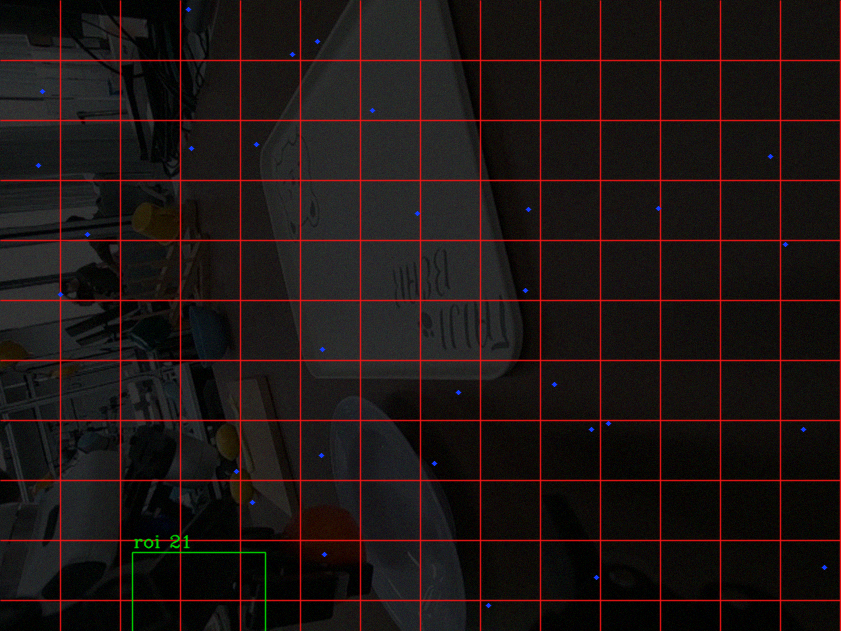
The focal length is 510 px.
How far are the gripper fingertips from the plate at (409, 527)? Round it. Around 31cm to the plate at (409, 527).
